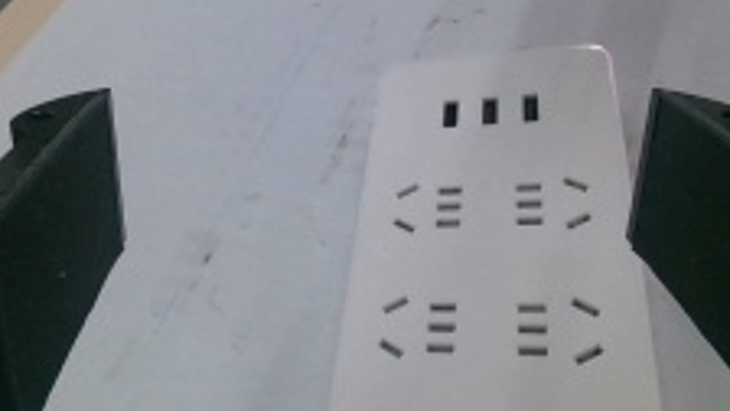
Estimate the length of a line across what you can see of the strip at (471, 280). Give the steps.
Real span ≈ 8.4 cm
Endpoints: (350, 280), (640, 280)
Span in the image = 640 - 350 = 290 px
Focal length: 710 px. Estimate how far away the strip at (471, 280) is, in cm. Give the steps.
Depth = focal length * real span / span in the image = 710 * 8.4 / 290 = 20.6 cm
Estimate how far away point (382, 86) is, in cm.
27.7
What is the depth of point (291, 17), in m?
0.375
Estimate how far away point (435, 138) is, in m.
0.252
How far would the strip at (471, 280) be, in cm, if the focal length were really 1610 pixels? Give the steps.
Depth = focal length * real span / span in the image = 1610 * 8.4 / 290 = 46.6 cm
